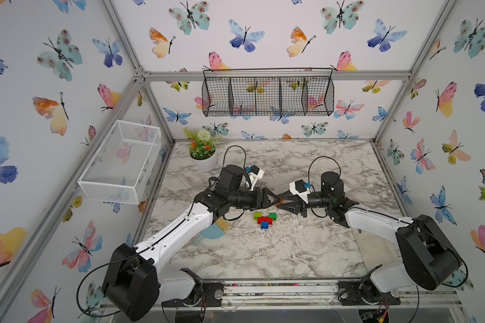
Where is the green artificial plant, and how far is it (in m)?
(202, 146), 0.993 m
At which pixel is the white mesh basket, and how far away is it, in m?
(124, 161), 0.880 m
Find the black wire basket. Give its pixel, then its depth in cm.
(273, 91), 99.1 cm
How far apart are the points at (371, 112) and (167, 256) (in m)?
1.120
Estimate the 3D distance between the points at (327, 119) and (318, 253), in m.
0.685
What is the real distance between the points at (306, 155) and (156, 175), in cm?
80.0
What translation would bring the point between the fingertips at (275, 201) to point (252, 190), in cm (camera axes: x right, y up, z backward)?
-7.8, 4.6, 4.7
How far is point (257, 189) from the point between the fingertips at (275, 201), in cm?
11.1
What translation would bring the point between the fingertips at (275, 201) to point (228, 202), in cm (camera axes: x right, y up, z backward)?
-14.1, 2.3, 14.0
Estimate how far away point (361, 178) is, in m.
1.075
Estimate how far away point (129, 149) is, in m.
0.919
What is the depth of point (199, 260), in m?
0.833
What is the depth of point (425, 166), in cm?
90.6
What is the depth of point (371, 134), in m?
1.253
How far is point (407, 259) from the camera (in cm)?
46.7
